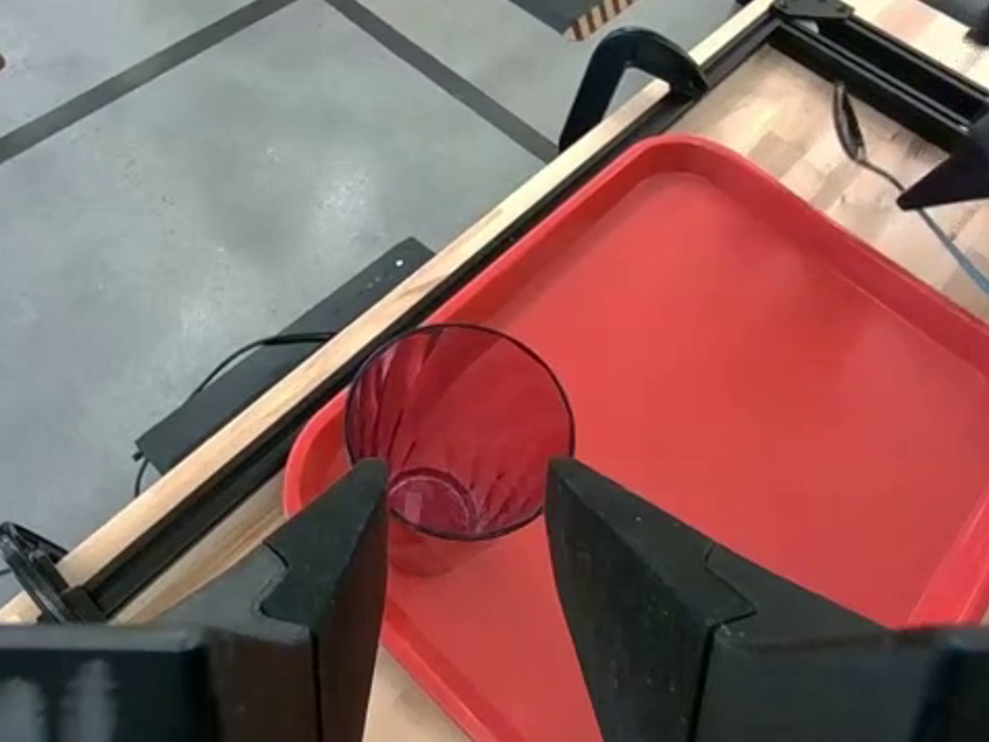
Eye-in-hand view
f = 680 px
Q: Which is nearer the fingertip pads, the cup near column 458, row 408 or the tray near column 805, row 402?
A: the cup
